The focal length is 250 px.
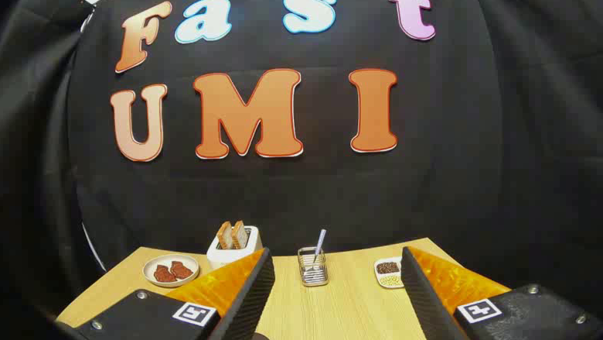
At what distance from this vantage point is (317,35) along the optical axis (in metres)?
0.678

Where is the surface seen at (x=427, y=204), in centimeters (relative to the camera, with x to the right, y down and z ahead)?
(41.0, 14.0, 75.6)

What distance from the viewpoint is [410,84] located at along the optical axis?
693 millimetres

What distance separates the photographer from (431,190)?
0.747 m

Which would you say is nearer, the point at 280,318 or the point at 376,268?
the point at 280,318

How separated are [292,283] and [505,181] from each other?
0.839 meters

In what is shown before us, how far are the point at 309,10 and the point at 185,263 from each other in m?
0.999

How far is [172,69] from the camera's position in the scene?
720 millimetres

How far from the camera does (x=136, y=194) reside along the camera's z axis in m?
0.806

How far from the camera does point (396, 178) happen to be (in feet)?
2.443

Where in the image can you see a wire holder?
(314, 267)

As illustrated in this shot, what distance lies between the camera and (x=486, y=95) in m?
0.684

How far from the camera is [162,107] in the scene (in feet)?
2.441

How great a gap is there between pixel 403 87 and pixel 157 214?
0.982 meters

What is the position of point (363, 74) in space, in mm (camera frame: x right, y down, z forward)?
(181, -326, 693)

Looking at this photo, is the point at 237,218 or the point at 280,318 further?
the point at 237,218

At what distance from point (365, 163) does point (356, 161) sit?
0.090 feet

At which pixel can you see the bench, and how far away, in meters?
(353, 331), 0.392 meters

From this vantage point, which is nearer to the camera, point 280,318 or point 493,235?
point 280,318
